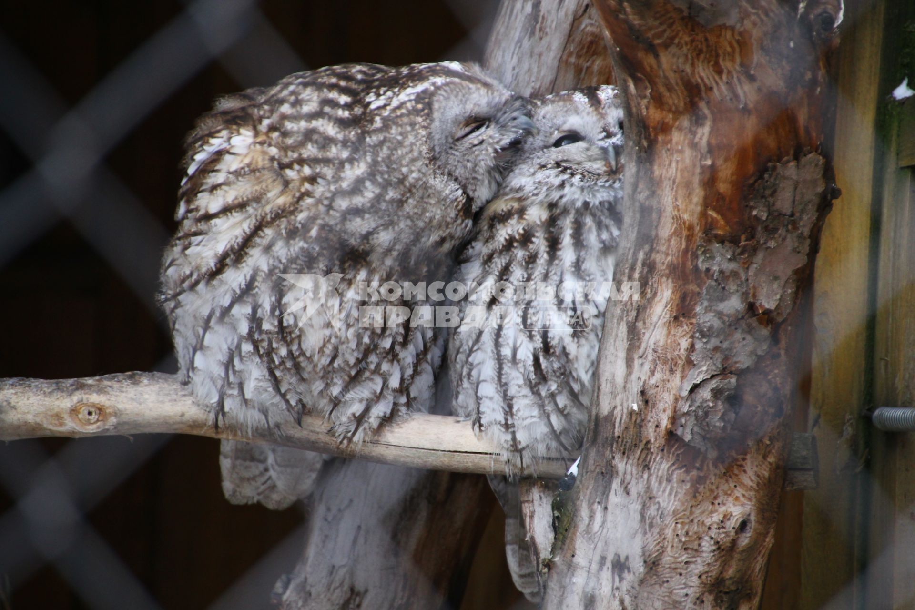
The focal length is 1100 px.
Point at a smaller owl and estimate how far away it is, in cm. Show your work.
Pixel: (540, 294)
Opposite edges: (518, 587), (576, 93)
Apparent size = √((576 − 518)² + (587 − 93)²) = 497 px
Actual size ≈ 36.0 cm
Distance = focal length × actual size ÷ apparent size = 1100 × 36.0 ÷ 497 = 79.7 cm
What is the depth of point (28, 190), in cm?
109.6
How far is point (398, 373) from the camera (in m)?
0.837
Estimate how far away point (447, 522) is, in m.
0.969
